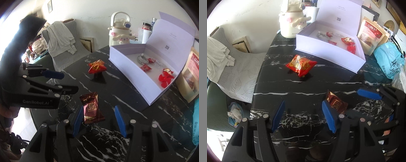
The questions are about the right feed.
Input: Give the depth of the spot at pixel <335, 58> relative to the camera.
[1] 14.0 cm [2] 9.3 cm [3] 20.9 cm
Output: [3] 20.9 cm
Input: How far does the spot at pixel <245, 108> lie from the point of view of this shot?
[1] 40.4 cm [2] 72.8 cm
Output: [2] 72.8 cm
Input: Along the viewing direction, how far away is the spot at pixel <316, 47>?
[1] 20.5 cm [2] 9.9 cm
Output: [1] 20.5 cm
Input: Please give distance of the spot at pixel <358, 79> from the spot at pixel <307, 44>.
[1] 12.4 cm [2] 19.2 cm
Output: [2] 19.2 cm
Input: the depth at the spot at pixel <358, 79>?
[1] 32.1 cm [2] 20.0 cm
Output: [2] 20.0 cm
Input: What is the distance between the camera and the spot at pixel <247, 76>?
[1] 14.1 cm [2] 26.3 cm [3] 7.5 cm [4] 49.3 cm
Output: [4] 49.3 cm
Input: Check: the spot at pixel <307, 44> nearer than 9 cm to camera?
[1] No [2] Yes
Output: [1] No
